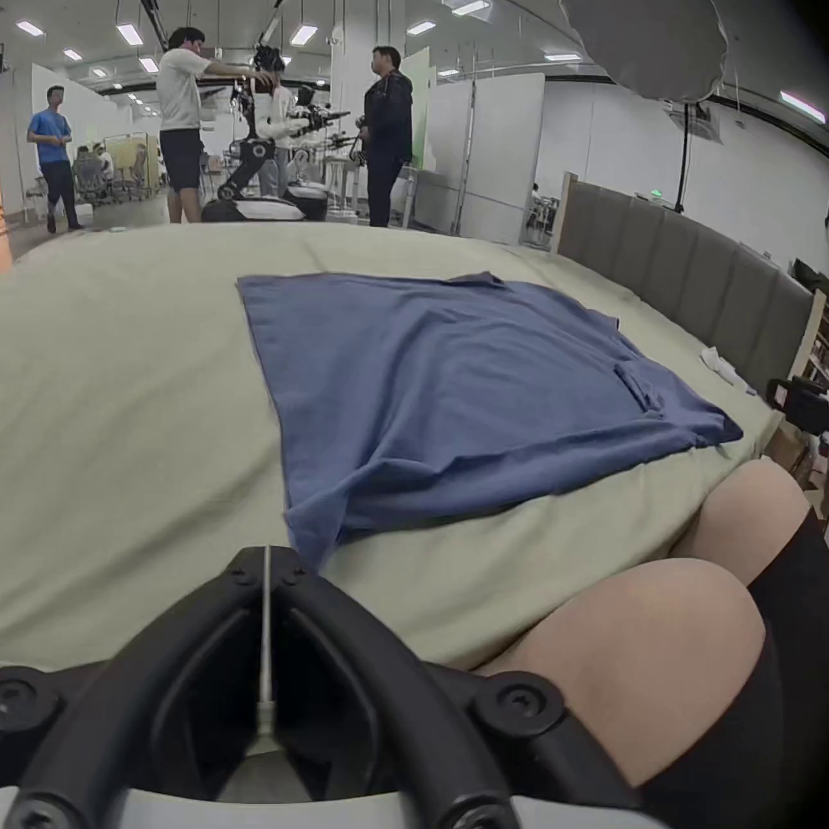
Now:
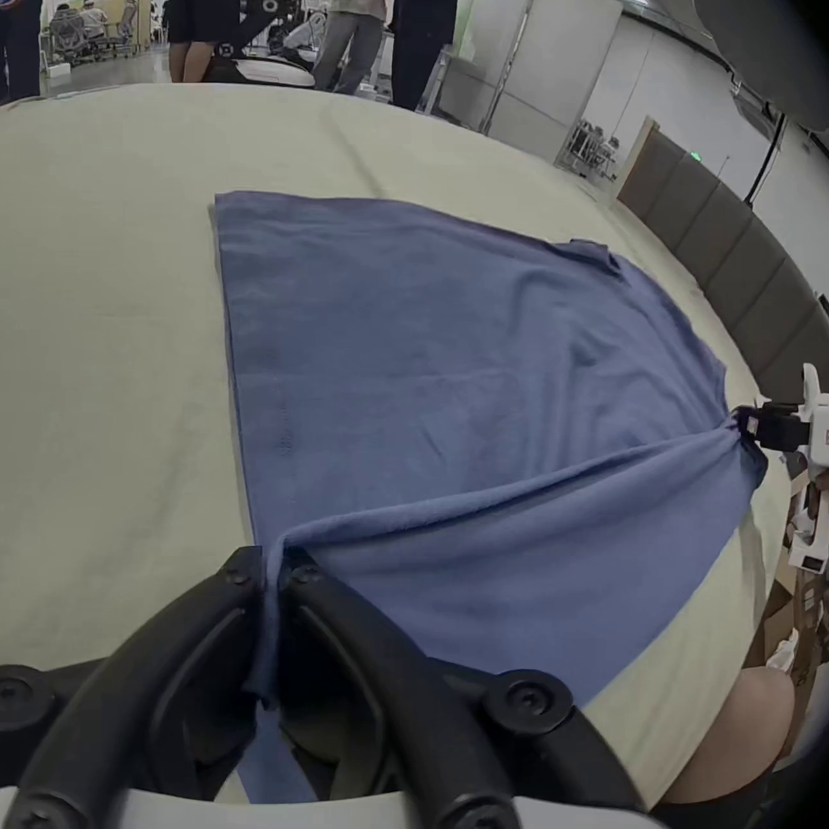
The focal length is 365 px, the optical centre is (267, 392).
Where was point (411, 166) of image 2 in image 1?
[351, 257]
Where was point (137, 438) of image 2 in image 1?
[213, 338]
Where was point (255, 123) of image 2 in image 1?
[254, 245]
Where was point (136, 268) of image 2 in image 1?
[203, 301]
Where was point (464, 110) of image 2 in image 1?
[436, 218]
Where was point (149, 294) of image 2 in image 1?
[211, 308]
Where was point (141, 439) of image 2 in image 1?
[215, 338]
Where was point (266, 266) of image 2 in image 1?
[262, 298]
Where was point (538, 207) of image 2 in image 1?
[448, 266]
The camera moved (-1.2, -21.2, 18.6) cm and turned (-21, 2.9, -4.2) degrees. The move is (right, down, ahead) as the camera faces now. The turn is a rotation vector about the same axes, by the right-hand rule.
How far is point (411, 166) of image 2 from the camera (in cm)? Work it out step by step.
Same point in image 1: (351, 257)
Lens distortion: too large to triangulate
Depth ≈ 37.5 cm
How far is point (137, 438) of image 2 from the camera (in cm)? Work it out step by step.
Same point in image 1: (213, 338)
Lens distortion: small
Without the rotation = (213, 338) rotated by (21, -2.9, 4.2) degrees = (195, 180)
Parallax in y = 180 − 438 = -258 px
Pixels from centre = 180 − 392 = -212 px
Depth = (focal length × move down − pixels from centre × move ahead) / parallax = (365 × (-21.2) − (-212) × 18.6) / (-258) = (-7738 − (-3943.2)) / (-258) = -3794.8 / (-258) = 14.7 cm
